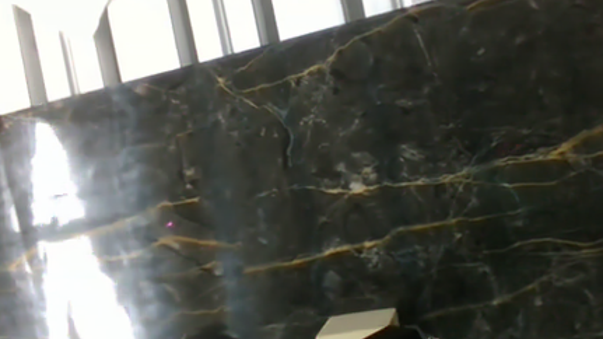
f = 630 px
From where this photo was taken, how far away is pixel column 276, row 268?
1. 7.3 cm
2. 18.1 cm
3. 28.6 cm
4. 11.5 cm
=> 3
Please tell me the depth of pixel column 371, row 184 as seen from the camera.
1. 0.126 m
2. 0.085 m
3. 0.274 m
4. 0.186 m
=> 3
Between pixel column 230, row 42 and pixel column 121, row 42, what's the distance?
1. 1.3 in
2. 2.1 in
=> 2
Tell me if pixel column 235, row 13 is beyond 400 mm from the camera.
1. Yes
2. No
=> 2
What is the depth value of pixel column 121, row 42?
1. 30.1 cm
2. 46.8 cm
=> 1
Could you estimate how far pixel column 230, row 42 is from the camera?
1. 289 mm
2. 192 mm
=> 1
